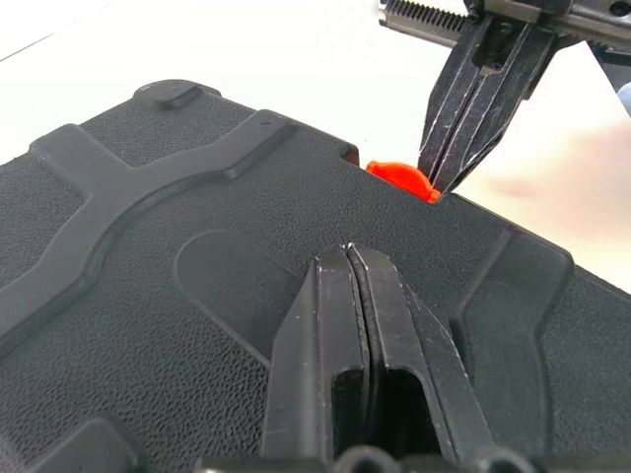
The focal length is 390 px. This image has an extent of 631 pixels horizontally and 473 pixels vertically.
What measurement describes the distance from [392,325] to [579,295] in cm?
8.1

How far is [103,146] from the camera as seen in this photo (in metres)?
0.157

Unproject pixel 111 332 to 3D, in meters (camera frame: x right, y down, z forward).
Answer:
(-0.053, 0.024, 0.100)

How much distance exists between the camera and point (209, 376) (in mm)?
91

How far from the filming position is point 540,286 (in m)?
0.114

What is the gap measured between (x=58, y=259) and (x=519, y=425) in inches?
5.24

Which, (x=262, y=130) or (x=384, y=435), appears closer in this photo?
(x=384, y=435)

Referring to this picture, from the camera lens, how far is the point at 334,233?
0.122m

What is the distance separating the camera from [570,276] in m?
0.117

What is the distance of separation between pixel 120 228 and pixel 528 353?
0.125m

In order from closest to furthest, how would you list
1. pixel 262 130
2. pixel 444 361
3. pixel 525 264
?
pixel 444 361 < pixel 525 264 < pixel 262 130

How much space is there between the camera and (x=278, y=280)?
0.110 meters

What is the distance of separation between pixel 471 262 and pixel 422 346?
0.205ft

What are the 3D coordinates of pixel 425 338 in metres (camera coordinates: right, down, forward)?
(0.018, 0.016, 0.064)

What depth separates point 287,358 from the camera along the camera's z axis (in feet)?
0.199

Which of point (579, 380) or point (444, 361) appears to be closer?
point (444, 361)

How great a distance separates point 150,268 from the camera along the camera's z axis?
0.373 ft

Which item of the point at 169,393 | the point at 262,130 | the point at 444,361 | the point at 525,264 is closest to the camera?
the point at 444,361

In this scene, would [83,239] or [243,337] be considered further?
[83,239]

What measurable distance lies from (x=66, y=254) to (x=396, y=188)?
0.349 ft

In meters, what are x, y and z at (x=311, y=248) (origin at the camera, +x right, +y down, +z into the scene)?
(-0.001, 0.003, 0.118)

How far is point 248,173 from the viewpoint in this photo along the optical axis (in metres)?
0.141
